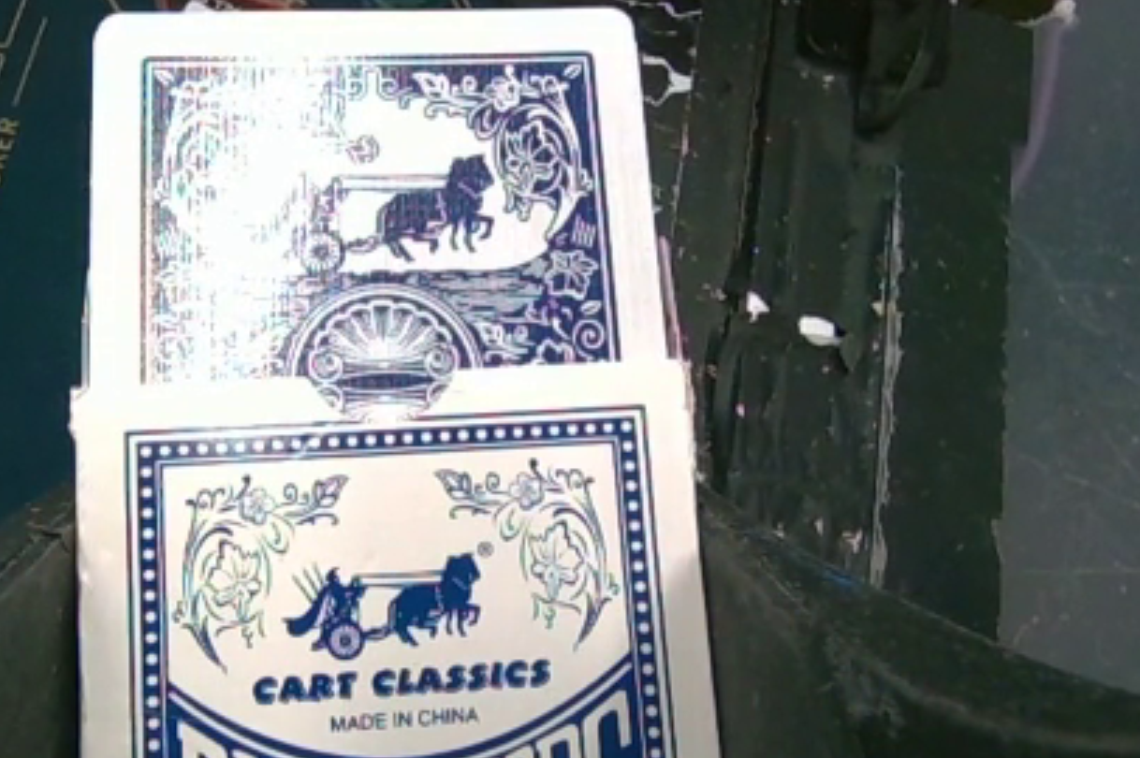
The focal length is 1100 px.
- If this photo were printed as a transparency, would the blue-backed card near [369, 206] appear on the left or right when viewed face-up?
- left
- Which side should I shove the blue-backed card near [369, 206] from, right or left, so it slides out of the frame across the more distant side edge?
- left
